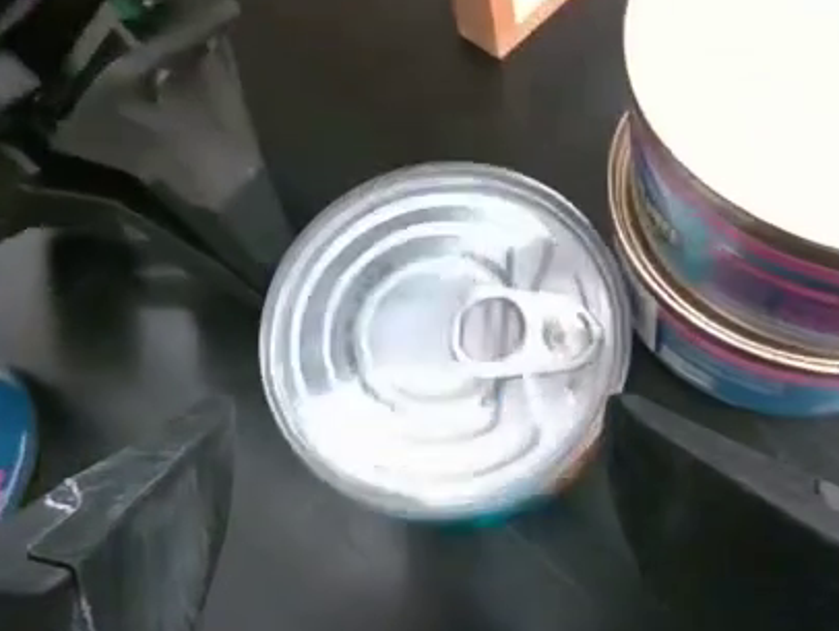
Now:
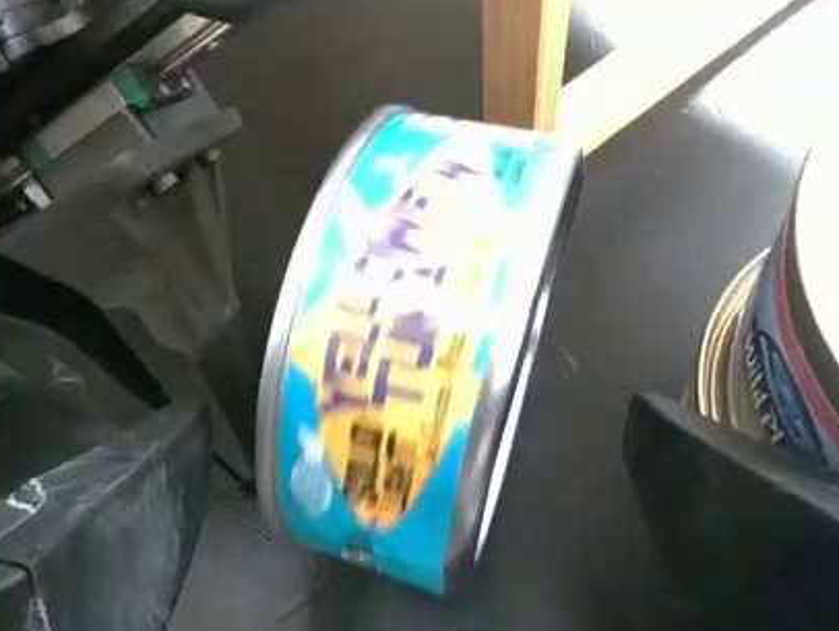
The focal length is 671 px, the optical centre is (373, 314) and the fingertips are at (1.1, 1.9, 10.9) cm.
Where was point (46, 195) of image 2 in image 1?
[80, 99]
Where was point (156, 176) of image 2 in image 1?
[148, 75]
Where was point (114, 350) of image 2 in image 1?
[163, 212]
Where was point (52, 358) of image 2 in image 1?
[122, 223]
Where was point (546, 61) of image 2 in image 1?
out of view
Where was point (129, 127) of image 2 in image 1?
[120, 38]
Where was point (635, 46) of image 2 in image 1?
out of view
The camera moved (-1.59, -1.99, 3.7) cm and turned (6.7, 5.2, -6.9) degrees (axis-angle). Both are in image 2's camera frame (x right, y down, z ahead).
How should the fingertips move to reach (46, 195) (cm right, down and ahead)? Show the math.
In image 1: (80, 99)
Lens distortion: small
Corrected for the turn = (80, 99) rotated by (-6.7, -5.2, 6.9) degrees = (40, 138)
Shift in y = 138 - 195 = -57 px
Pixels from centre = 138 - 314 = -176 px
Depth = (focal length * move down - pixels from centre * move ahead) / shift = (671 * (-1.99) - (-176) * 3.7) / (-57) = (-1335.29 - (-651.2)) / (-57) = -684.09 / (-57) = 12.0 cm
Right of the camera = (x - centre x) * depth / focal length = (46 - 373) * 12.0 / 671 = -5.8 cm
Down from the camera = (y - centre y) * depth / focal length = (195 - 314) * 12.0 / 671 = -2.1 cm
From the fingertips = (right, down, depth) - fingertips = (-5.8, -2.1, 12.0) - (1.1, 1.9, 10.9) = (-6.9, -4.0, 1.1) cm
Between the fingers? no
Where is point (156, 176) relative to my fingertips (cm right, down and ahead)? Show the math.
In image 1: (148, 75)
Lens distortion: small
Corrected for the turn = (148, 75) rotated by (-6.7, -5.2, 6.9) degrees = (114, 125)
Shift in y = 125 - 176 = -51 px
Pixels from centre = 125 - 314 = -189 px
Depth = (focal length * move down - pixels from centre * move ahead) / shift = (671 * (-1.99) - (-189) * 3.7) / (-51) = (-1335.29 - (-699.3)) / (-51) = -635.99 / (-51) = 12.5 cm
Right of the camera = (x - centre x) * depth / focal length = (156 - 373) * 12.5 / 671 = -4.0 cm
Down from the camera = (y - centre y) * depth / focal length = (176 - 314) * 12.5 / 671 = -2.6 cm
From the fingertips = (right, down, depth) - fingertips = (-4.0, -2.6, 12.5) - (1.1, 1.9, 10.9) = (-5.1, -4.5, 1.6) cm
Between the fingers? no
